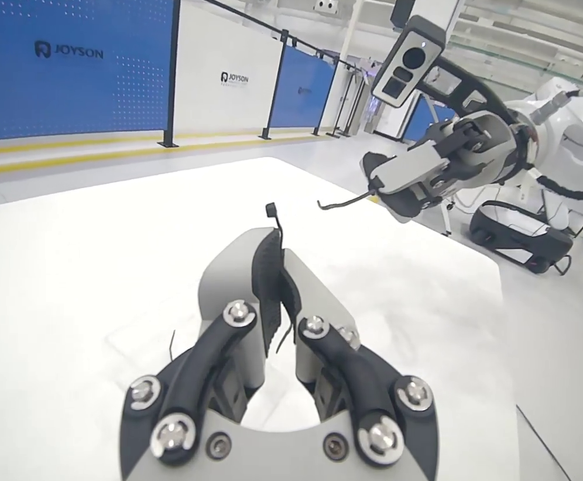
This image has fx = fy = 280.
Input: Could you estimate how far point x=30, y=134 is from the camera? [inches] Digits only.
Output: 56.6
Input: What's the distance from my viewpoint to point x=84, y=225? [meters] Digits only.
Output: 0.334
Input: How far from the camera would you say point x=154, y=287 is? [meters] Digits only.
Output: 0.282
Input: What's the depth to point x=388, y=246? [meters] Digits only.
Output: 0.500
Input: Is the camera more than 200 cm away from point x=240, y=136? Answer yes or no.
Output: yes
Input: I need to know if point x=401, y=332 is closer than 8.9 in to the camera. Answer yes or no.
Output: no
